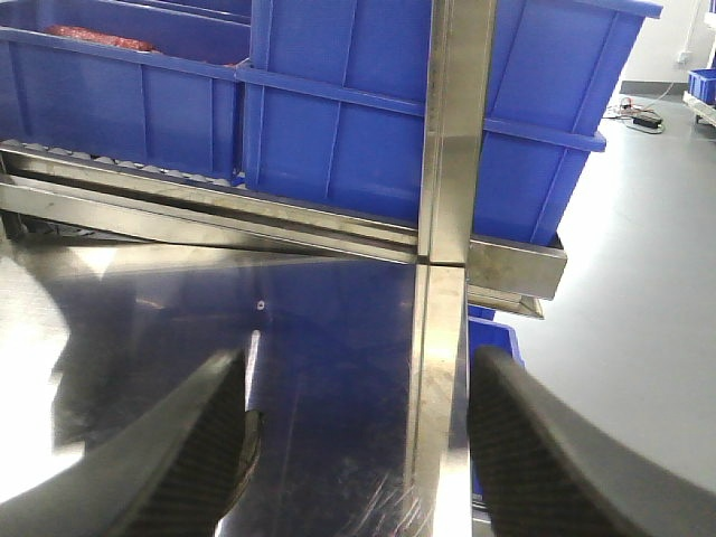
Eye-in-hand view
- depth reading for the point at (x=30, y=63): 80 centimetres
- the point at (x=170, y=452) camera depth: 8 centimetres
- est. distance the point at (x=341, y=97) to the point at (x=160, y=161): 32 centimetres
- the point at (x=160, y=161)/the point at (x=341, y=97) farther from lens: the point at (x=160, y=161)
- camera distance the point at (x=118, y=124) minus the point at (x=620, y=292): -131 centimetres
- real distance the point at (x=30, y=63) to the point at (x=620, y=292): 204 centimetres
